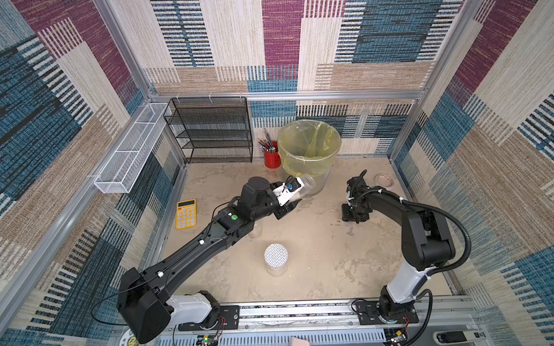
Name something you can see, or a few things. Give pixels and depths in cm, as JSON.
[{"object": "red pen holder cup", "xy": [272, 161], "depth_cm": 117.8}, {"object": "pens in red cup", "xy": [270, 148], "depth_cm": 104.5}, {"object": "yellow calculator", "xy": [186, 210], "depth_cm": 100.9}, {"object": "black wire mesh shelf", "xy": [207, 130], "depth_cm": 112.3}, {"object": "white wire mesh basket", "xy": [153, 118], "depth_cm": 93.4}]
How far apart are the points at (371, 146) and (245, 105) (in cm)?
72.8
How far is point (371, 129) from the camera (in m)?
1.140
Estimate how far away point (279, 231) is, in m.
0.957
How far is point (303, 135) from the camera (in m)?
1.027
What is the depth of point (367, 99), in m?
1.005
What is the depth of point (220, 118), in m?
1.074
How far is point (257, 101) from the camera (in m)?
1.003
